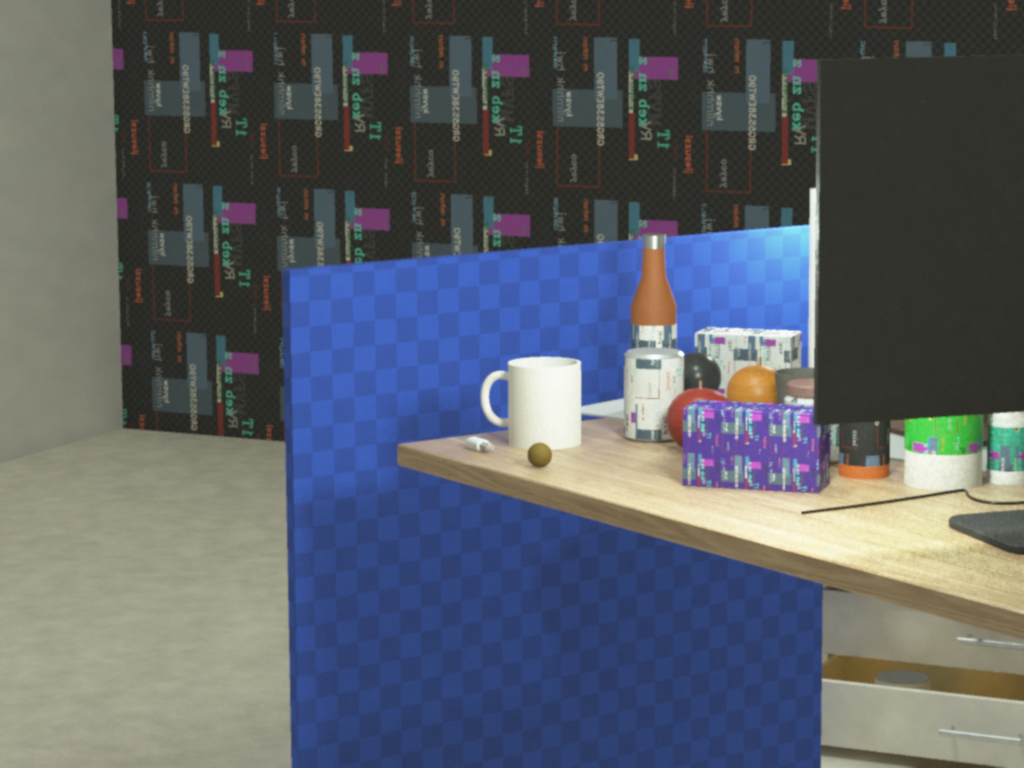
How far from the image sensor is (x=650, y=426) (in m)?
3.548

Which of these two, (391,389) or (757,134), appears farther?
(757,134)

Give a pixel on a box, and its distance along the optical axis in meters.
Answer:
(755,447), 3.249 meters

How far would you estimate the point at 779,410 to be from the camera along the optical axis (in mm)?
3248

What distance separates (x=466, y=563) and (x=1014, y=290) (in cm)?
119.3

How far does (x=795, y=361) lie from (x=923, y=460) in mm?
657

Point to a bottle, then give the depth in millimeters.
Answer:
[1005, 448], 3273 millimeters

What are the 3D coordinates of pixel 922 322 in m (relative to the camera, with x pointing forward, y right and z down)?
(2.923, 0.417, -0.062)

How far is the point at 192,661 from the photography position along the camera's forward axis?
5.092 metres

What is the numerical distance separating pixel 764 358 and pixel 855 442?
578 mm

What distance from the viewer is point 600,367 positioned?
402.6cm

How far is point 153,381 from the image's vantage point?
739.8 centimetres

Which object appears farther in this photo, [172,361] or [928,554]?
[172,361]

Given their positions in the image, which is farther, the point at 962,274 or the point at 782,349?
the point at 782,349

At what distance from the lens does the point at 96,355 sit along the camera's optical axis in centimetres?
732.8

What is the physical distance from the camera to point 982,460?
11.198 feet

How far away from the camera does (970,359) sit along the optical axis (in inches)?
116.02

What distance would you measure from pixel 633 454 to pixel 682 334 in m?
0.647

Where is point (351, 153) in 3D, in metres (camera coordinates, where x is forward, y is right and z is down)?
(7.049, -0.393, -0.564)
